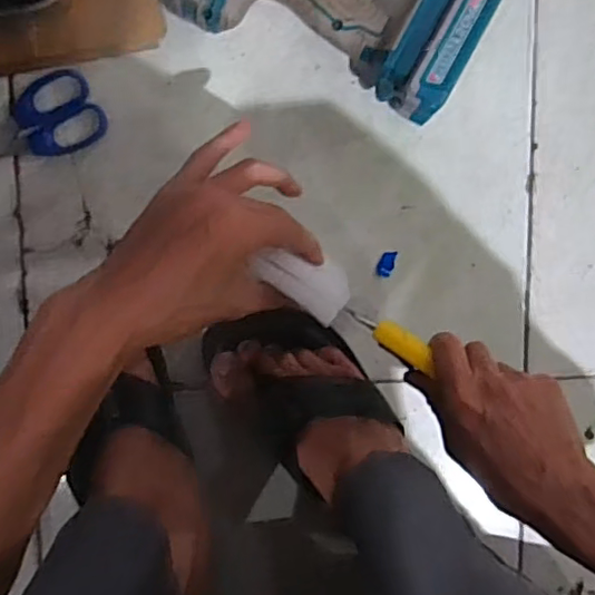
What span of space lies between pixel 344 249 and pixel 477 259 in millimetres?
109

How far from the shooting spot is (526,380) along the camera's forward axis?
15.64 inches

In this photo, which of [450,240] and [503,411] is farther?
[450,240]

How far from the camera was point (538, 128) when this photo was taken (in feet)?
1.667

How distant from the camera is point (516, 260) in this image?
522 millimetres

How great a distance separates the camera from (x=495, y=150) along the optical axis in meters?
0.507

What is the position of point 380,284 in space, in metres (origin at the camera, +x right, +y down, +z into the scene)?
(0.069, -0.010, 0.523)

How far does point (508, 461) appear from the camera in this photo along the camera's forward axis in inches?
14.90

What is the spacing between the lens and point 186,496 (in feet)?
1.546

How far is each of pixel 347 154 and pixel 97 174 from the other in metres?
0.191

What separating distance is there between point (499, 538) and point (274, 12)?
47.8 cm

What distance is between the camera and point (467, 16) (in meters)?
0.425

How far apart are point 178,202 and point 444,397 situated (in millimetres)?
200

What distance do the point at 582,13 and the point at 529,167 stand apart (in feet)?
0.415

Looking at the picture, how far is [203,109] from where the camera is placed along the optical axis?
0.503 metres

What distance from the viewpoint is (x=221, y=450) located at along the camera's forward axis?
54.7cm

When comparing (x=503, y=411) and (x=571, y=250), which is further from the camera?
(x=571, y=250)

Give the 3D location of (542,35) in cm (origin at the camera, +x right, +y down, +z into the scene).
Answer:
(19.5, -20.9, 49.5)

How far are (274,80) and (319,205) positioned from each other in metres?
0.101

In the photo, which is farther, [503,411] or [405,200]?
[405,200]

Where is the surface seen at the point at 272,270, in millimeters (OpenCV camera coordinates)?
(-13, -16, 381)
